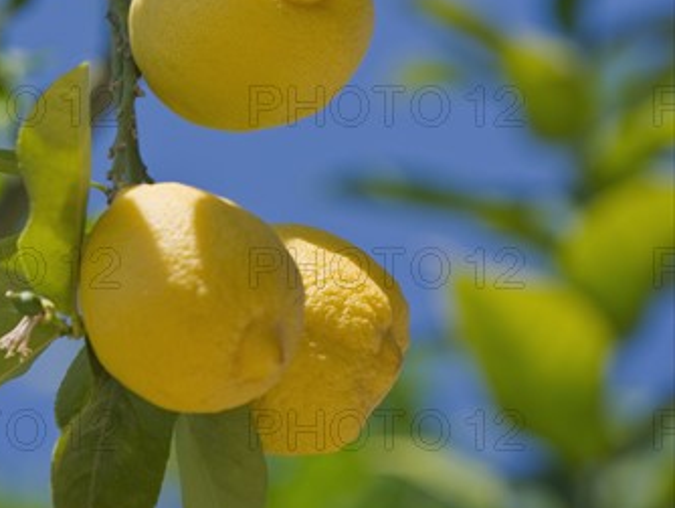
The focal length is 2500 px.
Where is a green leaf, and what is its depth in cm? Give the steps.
Pixel: (57, 185)
Endpoints: (55, 304), (63, 75)
Size in the image = √((63 − 55)² + (304 − 75)²) = 229 px
Physical size ≈ 6.2 cm
Depth = focal length × physical size / size in the image = 2500 × 6.2 / 229 = 67.7 cm
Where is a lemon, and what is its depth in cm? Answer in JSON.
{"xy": [251, 19], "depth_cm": 71.1}
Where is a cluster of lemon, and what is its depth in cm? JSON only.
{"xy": [211, 249], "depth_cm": 67.5}
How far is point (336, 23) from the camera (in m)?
0.724
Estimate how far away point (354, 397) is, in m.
0.718
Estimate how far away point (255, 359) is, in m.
0.675
